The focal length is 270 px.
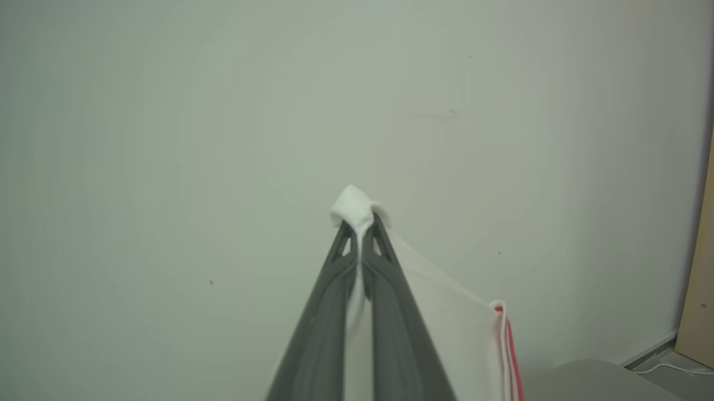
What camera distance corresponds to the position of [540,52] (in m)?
0.556

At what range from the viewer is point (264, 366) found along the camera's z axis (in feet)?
1.440

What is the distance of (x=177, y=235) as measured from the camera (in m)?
0.386

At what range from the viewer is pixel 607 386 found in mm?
441

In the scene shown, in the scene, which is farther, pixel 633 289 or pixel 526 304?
pixel 633 289

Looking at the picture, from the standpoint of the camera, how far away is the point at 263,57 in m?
0.399

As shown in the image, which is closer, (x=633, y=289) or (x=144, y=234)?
(x=144, y=234)

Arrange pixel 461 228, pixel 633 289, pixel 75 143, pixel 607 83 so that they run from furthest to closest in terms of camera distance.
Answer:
1. pixel 633 289
2. pixel 607 83
3. pixel 461 228
4. pixel 75 143

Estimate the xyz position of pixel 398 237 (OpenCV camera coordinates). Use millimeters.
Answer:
(78, 80, 487)

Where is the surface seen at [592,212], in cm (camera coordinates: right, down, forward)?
(58.5, 4.7, 64.6)

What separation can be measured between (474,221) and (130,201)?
22.81 inches

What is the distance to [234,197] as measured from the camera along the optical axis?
40.4cm

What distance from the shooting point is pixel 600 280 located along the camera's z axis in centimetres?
68.4

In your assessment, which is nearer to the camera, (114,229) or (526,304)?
(114,229)

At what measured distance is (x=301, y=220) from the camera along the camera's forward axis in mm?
436

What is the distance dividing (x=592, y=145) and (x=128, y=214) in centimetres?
93.5

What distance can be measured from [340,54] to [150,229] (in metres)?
0.386

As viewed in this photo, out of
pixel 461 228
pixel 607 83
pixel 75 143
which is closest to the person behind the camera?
pixel 75 143

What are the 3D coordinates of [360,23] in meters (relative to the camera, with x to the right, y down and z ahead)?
(0.009, -0.279, 0.434)

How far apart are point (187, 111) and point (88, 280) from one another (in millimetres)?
273

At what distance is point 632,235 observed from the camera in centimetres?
71.0

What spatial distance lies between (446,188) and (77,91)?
0.579 metres

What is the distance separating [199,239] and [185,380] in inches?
8.87
